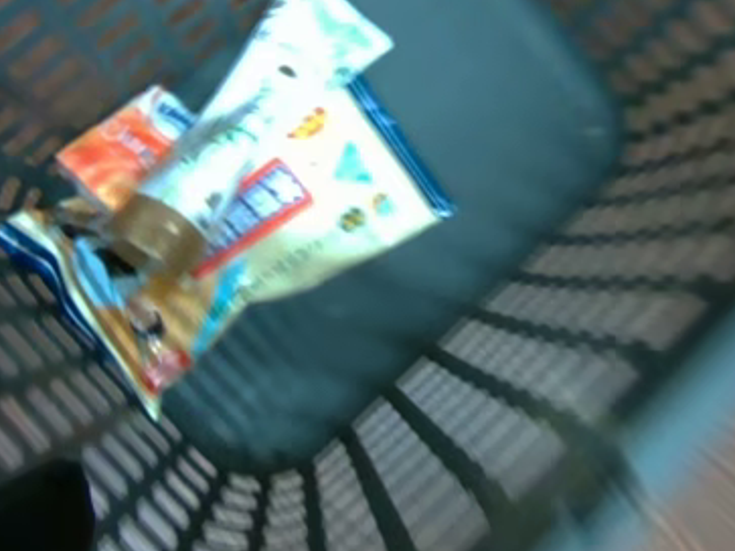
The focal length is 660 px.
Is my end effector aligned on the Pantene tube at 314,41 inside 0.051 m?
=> no
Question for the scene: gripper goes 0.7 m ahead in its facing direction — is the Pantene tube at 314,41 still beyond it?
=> no
